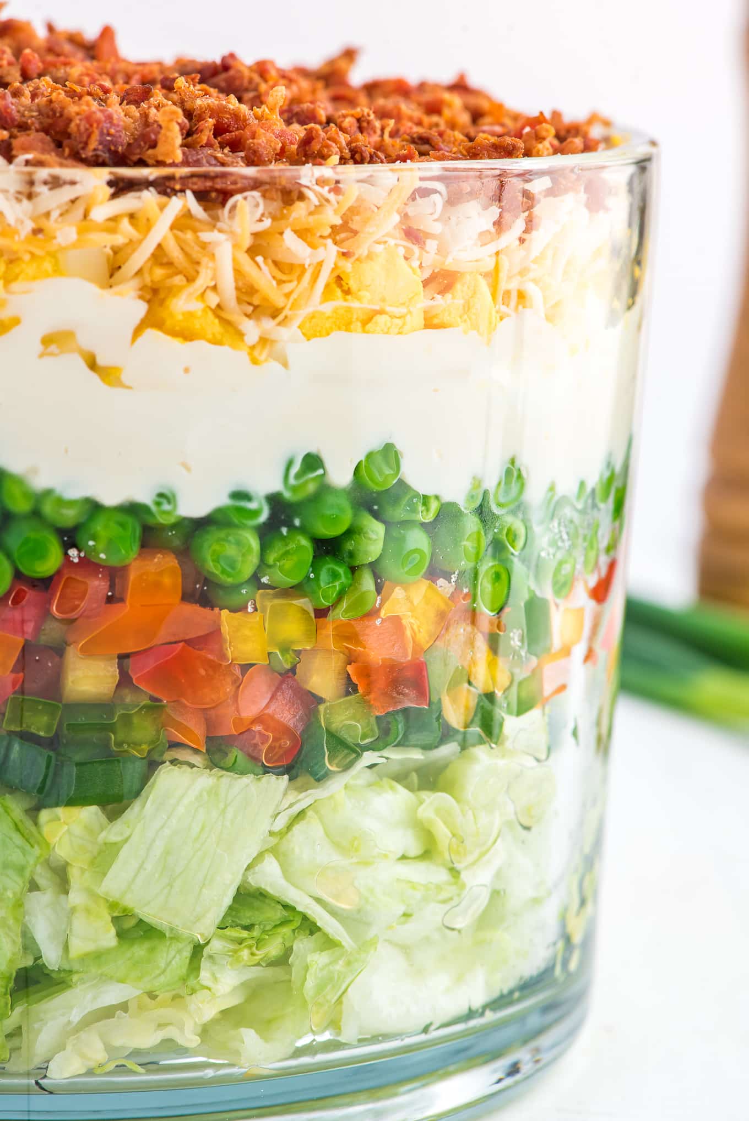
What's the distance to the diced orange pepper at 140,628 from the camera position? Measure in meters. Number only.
0.24

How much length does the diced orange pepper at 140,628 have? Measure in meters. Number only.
0.02

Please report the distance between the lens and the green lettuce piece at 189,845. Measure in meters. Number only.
0.25

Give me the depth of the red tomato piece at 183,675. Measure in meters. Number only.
0.25

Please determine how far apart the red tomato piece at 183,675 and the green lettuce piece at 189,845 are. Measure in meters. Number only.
0.02

